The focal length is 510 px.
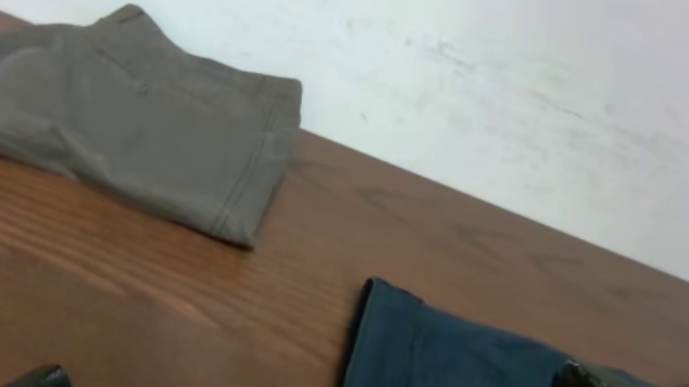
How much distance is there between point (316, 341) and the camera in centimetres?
33.2

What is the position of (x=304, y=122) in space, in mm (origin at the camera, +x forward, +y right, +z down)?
(602, -49, -85)

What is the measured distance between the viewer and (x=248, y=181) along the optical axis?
0.401 metres

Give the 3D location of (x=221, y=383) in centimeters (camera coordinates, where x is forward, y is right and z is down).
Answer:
(27.6, -6.9, 10.7)

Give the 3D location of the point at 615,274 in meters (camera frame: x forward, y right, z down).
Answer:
(0.616, 0.321, 0.097)

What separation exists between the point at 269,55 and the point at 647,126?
1.407 feet

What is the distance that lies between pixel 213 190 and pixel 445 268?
0.746 ft

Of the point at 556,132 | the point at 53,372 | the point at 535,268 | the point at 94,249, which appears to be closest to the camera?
the point at 53,372

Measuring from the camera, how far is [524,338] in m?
0.416

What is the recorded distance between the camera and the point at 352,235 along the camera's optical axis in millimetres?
458

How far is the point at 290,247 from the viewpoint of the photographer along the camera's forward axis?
1.333ft

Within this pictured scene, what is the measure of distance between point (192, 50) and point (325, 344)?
0.386 meters

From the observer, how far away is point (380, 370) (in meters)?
0.321

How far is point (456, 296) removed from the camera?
1.454 ft

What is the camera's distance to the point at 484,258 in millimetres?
520

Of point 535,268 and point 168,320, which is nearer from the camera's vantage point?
point 168,320

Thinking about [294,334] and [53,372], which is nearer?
[53,372]

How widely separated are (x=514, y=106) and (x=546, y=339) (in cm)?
26.2

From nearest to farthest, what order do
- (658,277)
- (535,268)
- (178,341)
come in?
(178,341)
(535,268)
(658,277)

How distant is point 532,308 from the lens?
47.7cm

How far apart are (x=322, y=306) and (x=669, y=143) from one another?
0.467 m

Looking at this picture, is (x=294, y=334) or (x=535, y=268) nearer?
(x=294, y=334)

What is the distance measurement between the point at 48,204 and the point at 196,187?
0.336 ft
